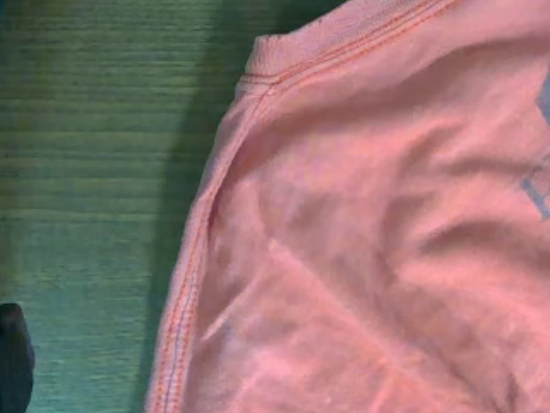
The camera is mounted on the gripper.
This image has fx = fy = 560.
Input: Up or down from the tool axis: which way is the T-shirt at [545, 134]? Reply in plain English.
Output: To aim directly at the T-shirt at [545, 134], the end effector must shift, in its own frame, down.
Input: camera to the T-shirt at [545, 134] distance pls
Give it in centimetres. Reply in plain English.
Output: Looking through the camera, the T-shirt at [545, 134] is about 23.2cm away.
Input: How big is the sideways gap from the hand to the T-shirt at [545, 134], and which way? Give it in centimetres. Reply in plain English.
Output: For the fingers to line up with the T-shirt at [545, 134], the hand should shift 10.1cm to the right.
